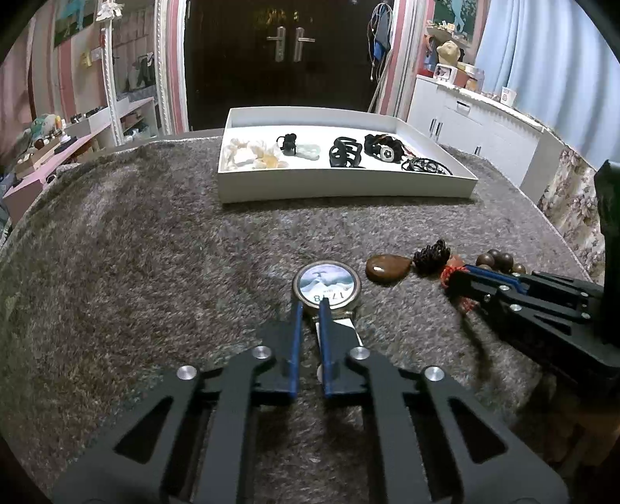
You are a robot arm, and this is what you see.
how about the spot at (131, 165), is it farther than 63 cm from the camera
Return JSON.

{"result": false}

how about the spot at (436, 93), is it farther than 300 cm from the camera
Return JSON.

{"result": false}

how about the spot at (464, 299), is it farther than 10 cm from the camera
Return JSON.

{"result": true}

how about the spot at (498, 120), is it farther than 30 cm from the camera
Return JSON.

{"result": true}

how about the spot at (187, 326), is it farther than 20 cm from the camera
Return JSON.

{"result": false}

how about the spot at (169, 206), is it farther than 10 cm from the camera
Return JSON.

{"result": true}

